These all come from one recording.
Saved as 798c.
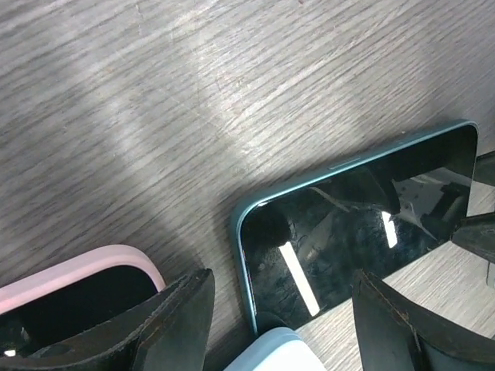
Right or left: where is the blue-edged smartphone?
right
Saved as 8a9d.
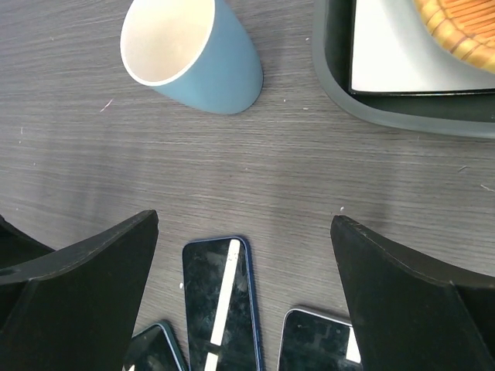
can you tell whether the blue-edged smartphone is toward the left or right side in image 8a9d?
left
